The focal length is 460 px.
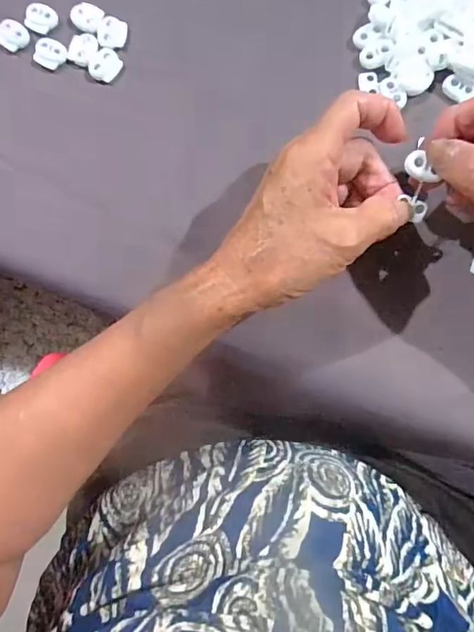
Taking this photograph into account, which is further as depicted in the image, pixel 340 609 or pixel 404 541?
pixel 404 541

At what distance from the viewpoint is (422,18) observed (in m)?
0.300

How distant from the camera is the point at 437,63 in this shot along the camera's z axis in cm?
29.9

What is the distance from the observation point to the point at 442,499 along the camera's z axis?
1.162 ft

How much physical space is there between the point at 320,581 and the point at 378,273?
180 millimetres

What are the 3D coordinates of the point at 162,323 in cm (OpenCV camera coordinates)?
(-3.8, 0.4, 23.3)

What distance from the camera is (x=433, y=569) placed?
27.2cm

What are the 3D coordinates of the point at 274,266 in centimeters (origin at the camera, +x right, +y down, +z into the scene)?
(1.8, -2.4, 22.3)

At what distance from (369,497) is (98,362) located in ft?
0.618

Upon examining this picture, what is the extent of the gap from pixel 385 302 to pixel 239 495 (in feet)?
0.493

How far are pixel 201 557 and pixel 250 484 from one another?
0.055 meters

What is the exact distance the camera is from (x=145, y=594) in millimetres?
253

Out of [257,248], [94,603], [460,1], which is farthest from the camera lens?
[460,1]

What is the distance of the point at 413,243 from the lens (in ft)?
0.963

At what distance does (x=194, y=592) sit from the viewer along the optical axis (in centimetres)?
24.5

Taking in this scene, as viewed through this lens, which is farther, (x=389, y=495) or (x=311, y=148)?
(x=389, y=495)

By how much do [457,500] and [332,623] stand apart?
0.184 meters

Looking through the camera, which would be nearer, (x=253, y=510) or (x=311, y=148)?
(x=311, y=148)

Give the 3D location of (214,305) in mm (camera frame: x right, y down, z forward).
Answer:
(-11, -5, 227)

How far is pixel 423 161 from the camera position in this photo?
0.253 metres

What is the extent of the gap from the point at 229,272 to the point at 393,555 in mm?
188

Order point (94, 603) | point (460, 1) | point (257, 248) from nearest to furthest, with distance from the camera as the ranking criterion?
point (257, 248) < point (94, 603) < point (460, 1)

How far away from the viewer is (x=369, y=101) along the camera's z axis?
0.242m
